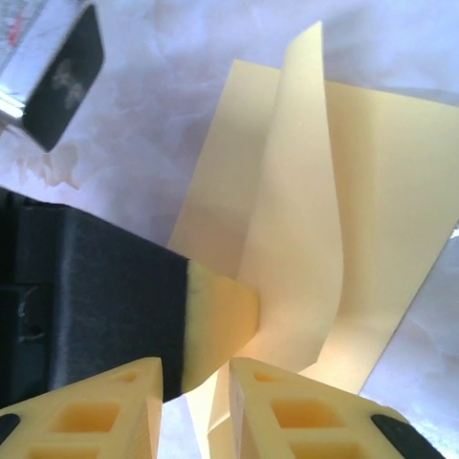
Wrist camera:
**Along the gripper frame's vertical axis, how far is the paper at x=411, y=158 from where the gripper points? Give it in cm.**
up by 4.5 cm

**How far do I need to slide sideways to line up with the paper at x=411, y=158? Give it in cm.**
right by 6.4 cm

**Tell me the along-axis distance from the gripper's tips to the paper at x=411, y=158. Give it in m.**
0.040 m

